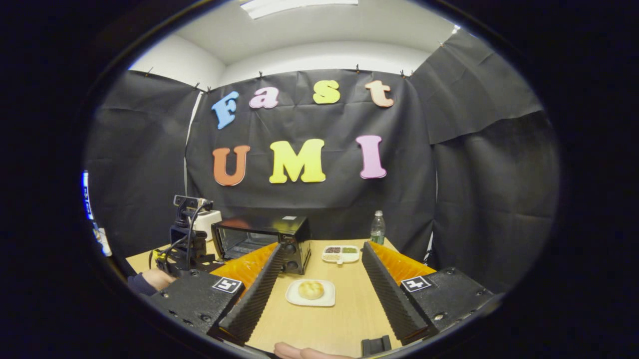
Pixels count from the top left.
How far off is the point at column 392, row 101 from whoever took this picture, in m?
The camera is 0.942 m from the point at column 392, row 101.

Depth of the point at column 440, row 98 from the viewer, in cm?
I'd say 66.6 cm.

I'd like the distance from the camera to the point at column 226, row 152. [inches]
Somewhere near 38.3 in.

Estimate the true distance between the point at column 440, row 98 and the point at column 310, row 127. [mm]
I get 930 mm.

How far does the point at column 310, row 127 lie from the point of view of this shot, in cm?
The camera is 98.6 cm from the point at column 310, row 127.

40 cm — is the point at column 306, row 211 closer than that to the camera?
No.

